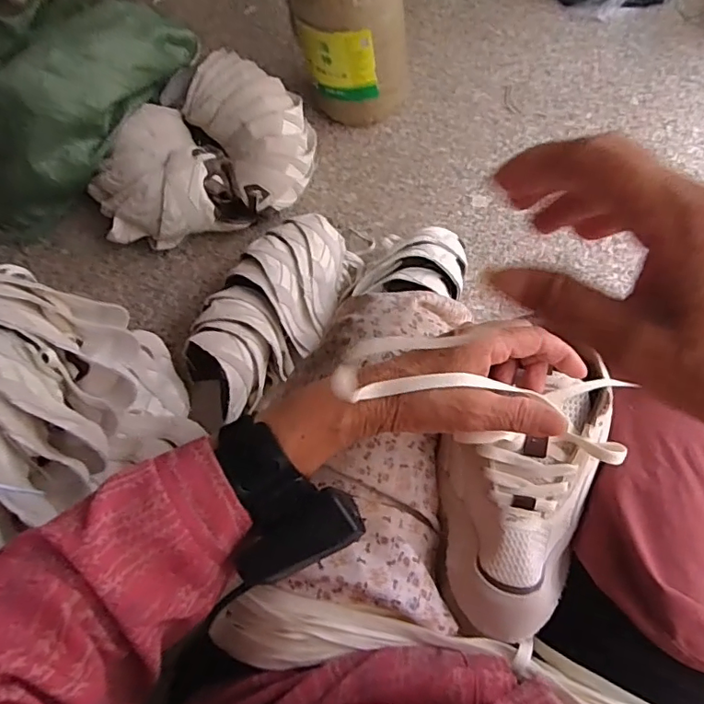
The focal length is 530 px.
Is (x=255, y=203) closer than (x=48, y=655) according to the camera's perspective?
No

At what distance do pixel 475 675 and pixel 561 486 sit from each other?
5.02 inches

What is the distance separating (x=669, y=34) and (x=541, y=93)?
357 millimetres

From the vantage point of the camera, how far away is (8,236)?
1054 millimetres

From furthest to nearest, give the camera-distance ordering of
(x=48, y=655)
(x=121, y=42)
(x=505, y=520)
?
(x=121, y=42), (x=505, y=520), (x=48, y=655)

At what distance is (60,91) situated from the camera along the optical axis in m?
0.910

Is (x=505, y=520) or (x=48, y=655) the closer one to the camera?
(x=48, y=655)

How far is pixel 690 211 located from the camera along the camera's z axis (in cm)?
14.9

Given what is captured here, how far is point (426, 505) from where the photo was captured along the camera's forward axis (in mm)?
383

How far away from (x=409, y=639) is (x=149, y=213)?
0.842m

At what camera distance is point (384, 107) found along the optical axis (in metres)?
1.078

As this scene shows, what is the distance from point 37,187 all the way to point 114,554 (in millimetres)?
959

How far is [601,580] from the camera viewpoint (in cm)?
34.3

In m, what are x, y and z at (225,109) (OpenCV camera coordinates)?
(-0.215, -0.436, 0.997)

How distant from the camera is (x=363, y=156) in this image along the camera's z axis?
3.519ft

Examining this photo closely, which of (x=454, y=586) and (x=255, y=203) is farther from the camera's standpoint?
(x=255, y=203)

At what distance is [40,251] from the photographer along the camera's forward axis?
1069mm

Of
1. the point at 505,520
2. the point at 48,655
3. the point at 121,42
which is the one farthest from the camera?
the point at 121,42

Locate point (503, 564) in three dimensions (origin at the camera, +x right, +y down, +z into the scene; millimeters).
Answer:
(103, 141, 341)

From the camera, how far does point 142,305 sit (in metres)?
1.007

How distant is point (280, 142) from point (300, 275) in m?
0.269

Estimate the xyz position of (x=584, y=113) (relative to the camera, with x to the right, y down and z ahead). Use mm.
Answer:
(494, -497, 1061)

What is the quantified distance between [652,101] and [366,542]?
3.740ft
